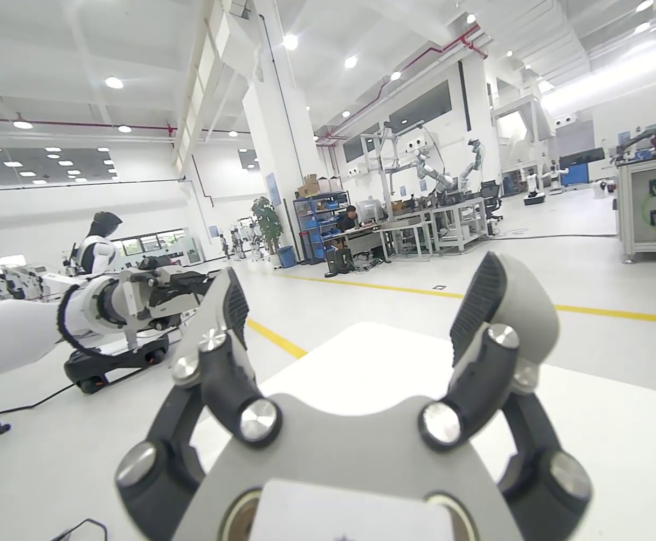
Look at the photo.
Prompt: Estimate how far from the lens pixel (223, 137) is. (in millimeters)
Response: ~7214 mm

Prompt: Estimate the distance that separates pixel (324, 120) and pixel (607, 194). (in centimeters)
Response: ~675.2 cm

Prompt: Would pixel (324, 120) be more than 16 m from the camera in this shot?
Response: no

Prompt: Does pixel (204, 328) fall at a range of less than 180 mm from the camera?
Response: yes

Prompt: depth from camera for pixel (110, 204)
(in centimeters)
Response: ~657.1 cm

